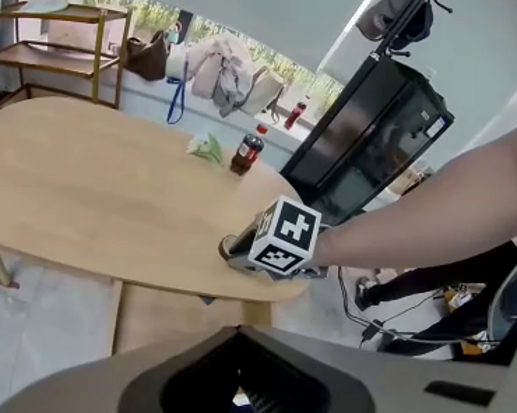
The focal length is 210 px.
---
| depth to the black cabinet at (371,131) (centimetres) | 90.5 |
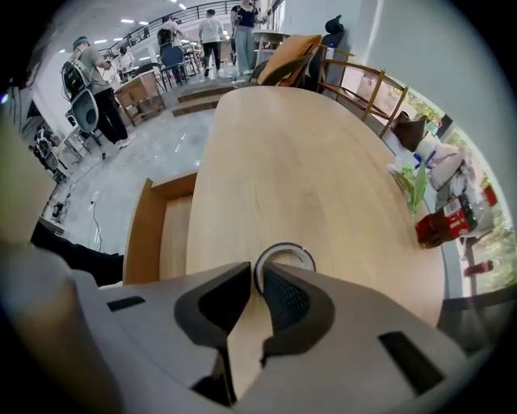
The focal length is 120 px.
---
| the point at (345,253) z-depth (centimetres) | 12.8 |
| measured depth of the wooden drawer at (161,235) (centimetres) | 25.6 |
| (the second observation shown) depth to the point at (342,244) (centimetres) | 13.4 |
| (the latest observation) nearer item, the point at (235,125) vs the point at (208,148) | point at (208,148) |
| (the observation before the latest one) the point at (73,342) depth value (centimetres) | 44.3 |
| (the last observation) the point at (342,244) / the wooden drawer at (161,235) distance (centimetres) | 38.0 |
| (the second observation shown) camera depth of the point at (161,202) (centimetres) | 28.1 |
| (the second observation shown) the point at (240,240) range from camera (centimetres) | 13.9 |
